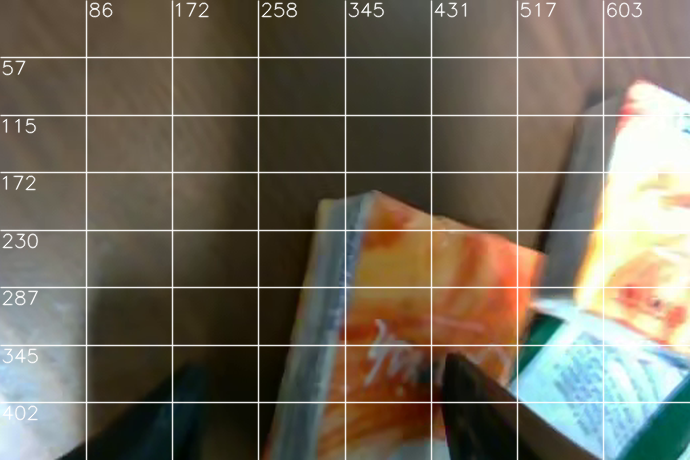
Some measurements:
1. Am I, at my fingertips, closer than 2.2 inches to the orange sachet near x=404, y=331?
yep
